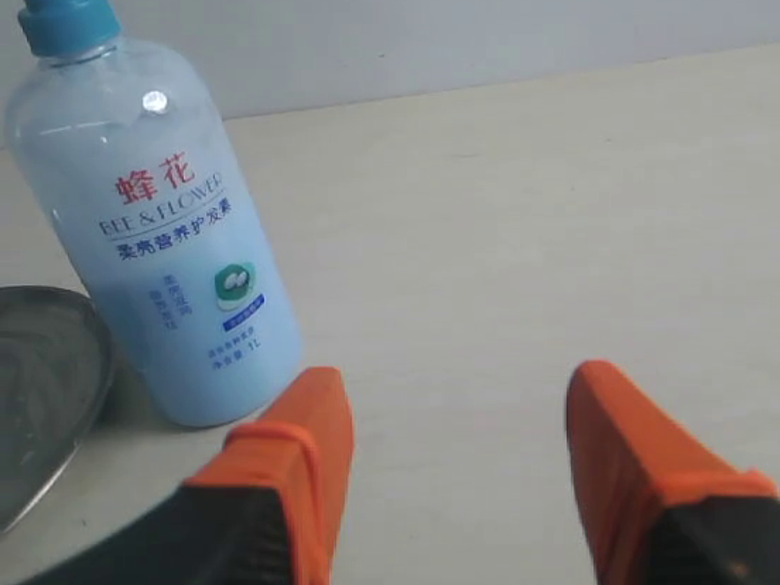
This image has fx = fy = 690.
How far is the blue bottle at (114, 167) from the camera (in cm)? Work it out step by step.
True size ≈ 8.7 cm
Edge pixels: (39, 208), (218, 113)
Size in the image = √((218 − 39)² + (208 − 113)²) = 203 px
Distance from the camera = focal length × true size / size in the image = 690 × 8.7 / 203 = 29.6 cm
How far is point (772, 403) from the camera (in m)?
0.337
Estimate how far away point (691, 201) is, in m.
0.481
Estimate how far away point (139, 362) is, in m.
0.352
